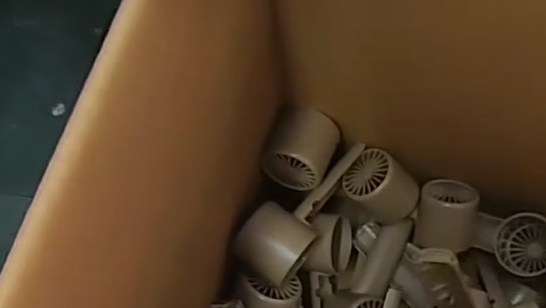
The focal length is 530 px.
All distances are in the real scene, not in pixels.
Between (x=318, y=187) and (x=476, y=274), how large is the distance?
178 millimetres

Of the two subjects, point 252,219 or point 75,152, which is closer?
point 75,152

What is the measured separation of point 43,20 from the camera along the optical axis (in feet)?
1.153

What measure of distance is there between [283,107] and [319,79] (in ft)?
0.185

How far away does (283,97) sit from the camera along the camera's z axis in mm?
450

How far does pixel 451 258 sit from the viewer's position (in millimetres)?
380

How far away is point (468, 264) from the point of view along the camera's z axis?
1.639 feet

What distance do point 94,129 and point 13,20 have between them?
0.199 m

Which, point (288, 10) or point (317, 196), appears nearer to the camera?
point (288, 10)

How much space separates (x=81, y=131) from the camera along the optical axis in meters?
0.175

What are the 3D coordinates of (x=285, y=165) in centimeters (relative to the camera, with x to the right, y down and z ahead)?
(1.2, 1.0, 46.6)

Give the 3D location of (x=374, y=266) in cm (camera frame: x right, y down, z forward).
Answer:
(10.0, 10.9, 50.8)

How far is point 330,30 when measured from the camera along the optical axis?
0.352m

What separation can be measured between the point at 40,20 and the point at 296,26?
161 mm

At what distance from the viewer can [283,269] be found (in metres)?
0.420

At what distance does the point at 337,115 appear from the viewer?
0.468m

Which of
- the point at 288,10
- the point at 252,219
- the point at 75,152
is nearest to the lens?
the point at 75,152

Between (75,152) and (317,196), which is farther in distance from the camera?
(317,196)

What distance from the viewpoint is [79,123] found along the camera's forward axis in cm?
17.5

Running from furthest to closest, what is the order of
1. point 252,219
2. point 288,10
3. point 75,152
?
point 252,219
point 288,10
point 75,152

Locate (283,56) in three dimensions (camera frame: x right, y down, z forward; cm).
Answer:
(0.9, -7.1, 40.2)

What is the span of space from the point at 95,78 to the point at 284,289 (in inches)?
12.19

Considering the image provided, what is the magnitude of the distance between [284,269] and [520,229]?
10.10 inches
